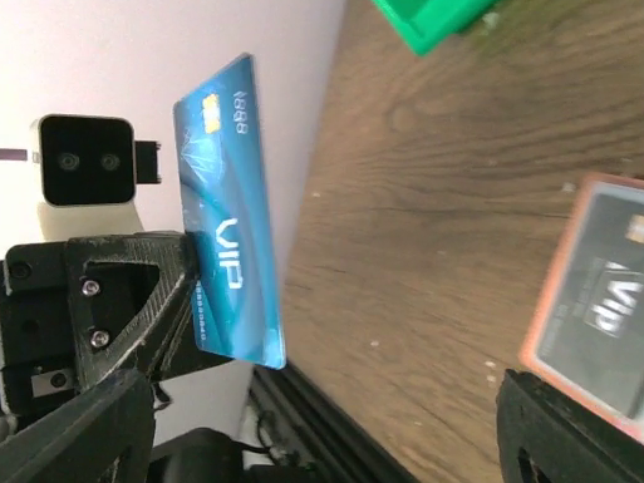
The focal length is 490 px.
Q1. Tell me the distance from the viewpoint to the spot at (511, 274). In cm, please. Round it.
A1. 29 centimetres or so.

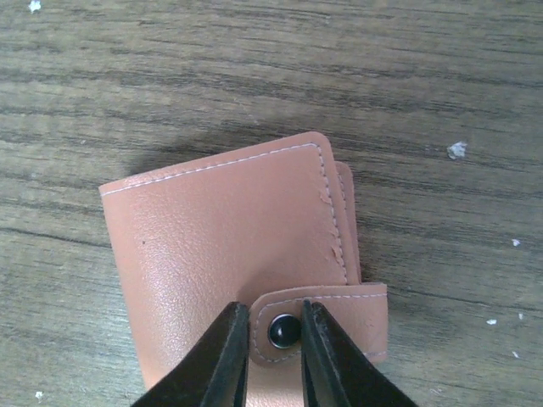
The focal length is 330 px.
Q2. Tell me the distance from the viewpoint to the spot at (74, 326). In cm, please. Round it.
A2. 12 centimetres or so.

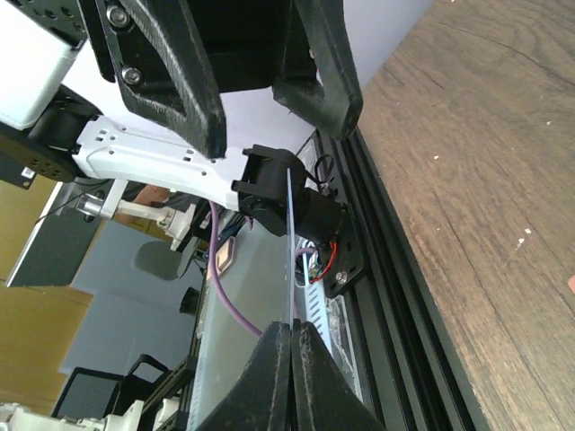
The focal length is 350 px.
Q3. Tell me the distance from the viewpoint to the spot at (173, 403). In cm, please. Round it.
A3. 73 centimetres or so.

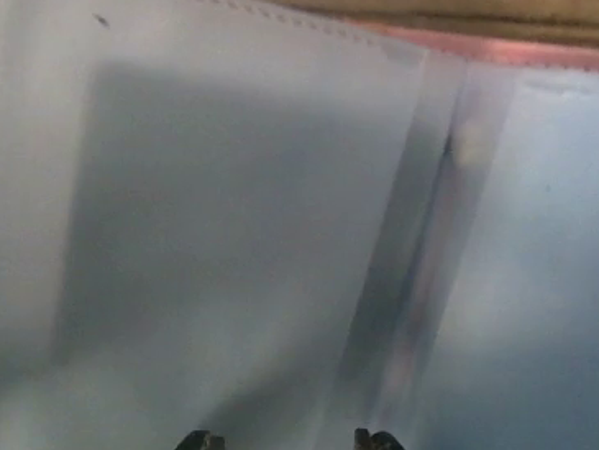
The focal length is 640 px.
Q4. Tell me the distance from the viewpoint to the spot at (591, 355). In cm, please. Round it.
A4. 8 centimetres or so.

